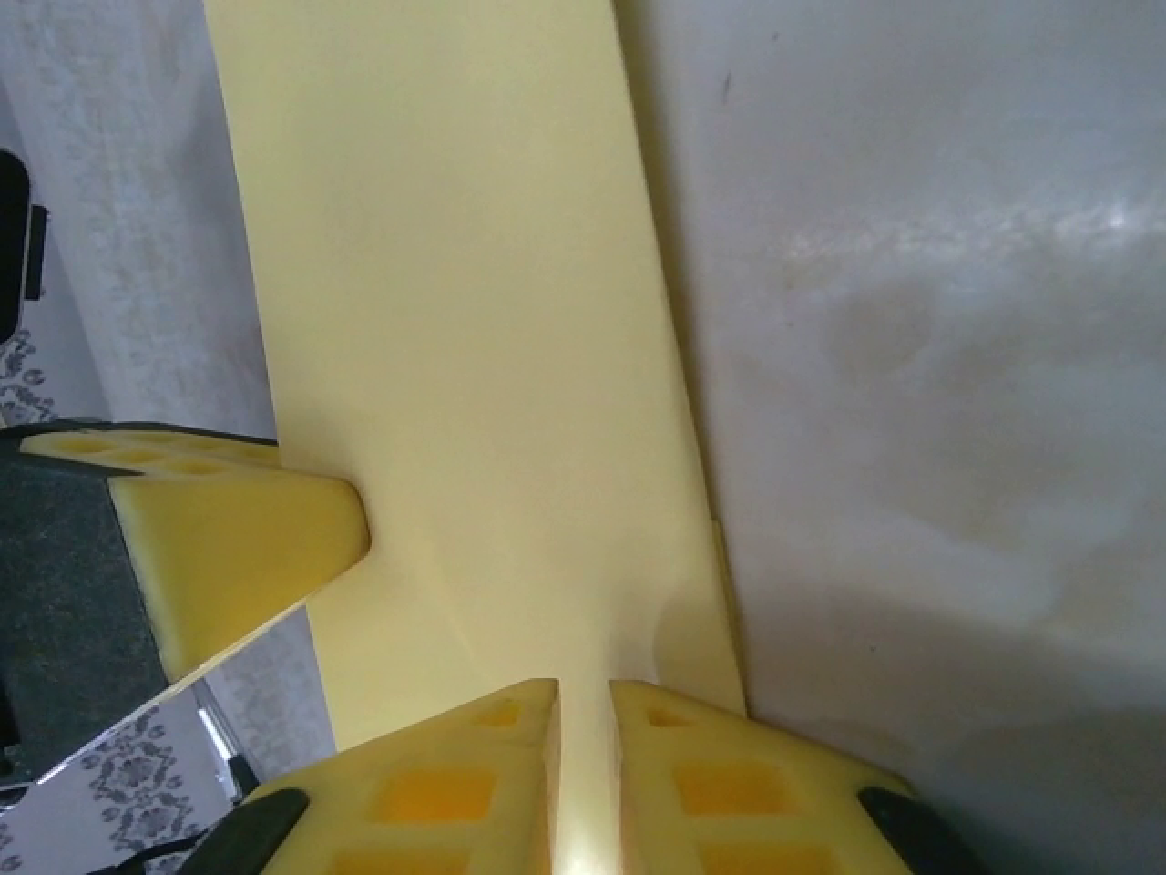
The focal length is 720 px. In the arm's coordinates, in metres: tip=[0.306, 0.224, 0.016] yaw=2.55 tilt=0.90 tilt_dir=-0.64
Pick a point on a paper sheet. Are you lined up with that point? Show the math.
Paper sheet: pixel (474, 329)
Spot straight below the gripper: (611, 702)
Offset right in the picture ≈ -0.030 m
Offset up in the picture ≈ 0.044 m
Picture right, in the arm's axes = (cos(yaw), sin(yaw)) = (cos(2.55), sin(2.55)) = (-0.830, 0.558)
Picture up, in the arm's axes = (-sin(yaw), cos(yaw)) = (-0.558, -0.830)
Move = offset right · picture right + offset up · picture up = -0.030 · (-0.830, 0.558) + 0.044 · (-0.558, -0.830) = (0.000, -0.053) m
Goal = tip + move = (0.306, 0.224) + (0.000, -0.053) = (0.306, 0.171) m
Length of the move = √(0.000² + (-0.053)²) = 0.053 m
Lined up (within 0.02 m)? 0.053 ≥ 0.02, so no
